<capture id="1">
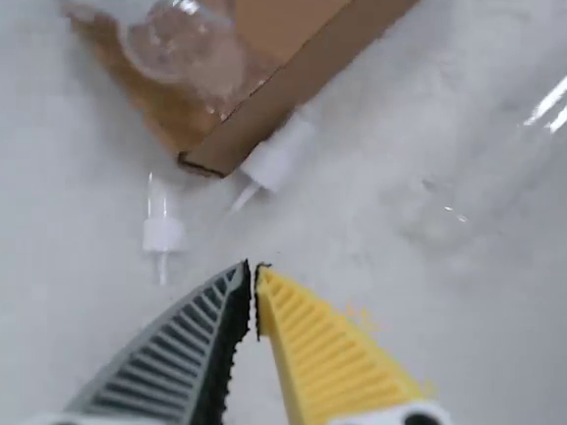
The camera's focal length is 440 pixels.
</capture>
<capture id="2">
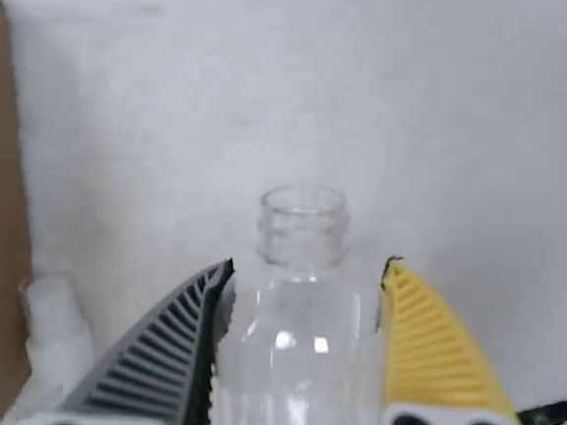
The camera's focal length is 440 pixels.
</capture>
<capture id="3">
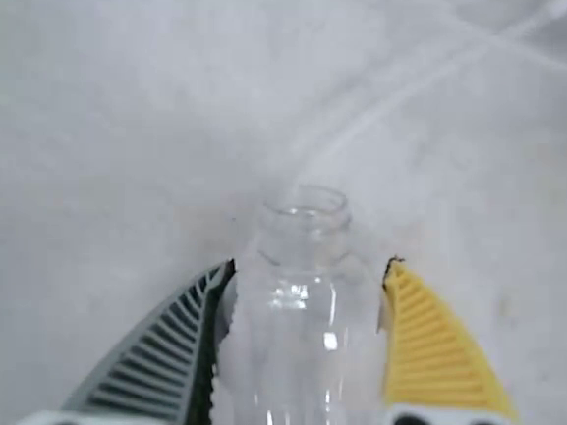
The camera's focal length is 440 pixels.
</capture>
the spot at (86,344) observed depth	0.15 m
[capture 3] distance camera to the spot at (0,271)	0.14 m
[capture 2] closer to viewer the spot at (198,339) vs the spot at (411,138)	the spot at (198,339)
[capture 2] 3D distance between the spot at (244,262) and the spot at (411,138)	0.08 m
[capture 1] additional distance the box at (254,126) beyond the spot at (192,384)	0.14 m
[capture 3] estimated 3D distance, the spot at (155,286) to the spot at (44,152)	0.05 m
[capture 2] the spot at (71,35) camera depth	0.14 m
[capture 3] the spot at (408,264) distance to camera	0.14 m
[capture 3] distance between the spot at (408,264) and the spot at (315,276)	0.03 m
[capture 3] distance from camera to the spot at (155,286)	0.14 m
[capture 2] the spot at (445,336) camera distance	0.10 m
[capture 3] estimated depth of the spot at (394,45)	0.12 m
